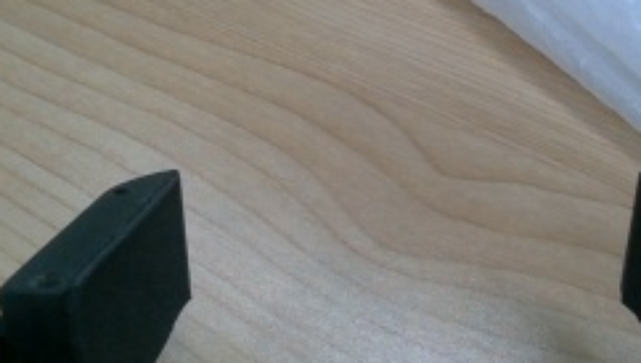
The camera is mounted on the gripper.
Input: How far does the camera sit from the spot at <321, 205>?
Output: It's about 13.5 cm away.
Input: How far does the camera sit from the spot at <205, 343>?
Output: It's about 11.7 cm away.
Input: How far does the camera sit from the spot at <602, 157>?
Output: It's about 13.9 cm away.
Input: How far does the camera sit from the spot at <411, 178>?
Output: It's about 13.8 cm away.
